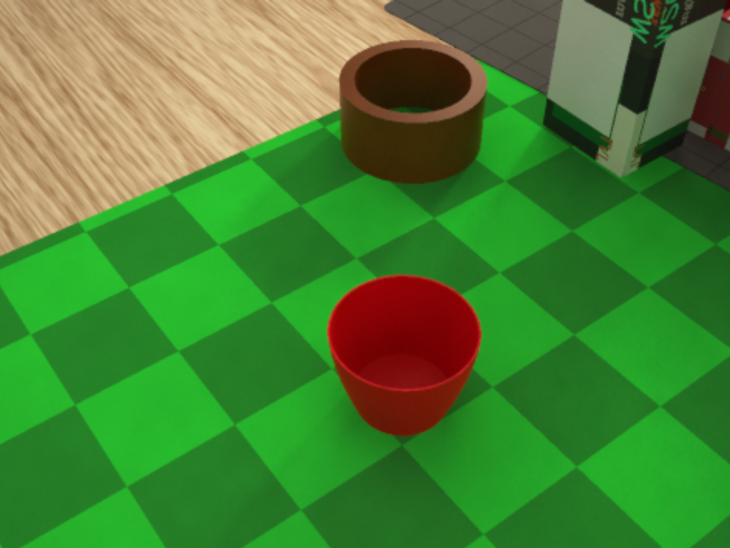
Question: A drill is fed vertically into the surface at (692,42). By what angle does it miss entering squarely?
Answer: 90 degrees

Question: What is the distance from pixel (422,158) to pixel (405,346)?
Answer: 5.8in

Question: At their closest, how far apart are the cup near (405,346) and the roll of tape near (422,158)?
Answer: 5.3in

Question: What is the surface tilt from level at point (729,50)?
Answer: 90 degrees

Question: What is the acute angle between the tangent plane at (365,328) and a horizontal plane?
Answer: 76 degrees

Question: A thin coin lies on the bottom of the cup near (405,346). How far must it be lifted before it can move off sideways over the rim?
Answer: 1.9in

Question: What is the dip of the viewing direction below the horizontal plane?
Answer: 45 degrees

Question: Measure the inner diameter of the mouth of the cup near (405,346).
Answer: 2.8in

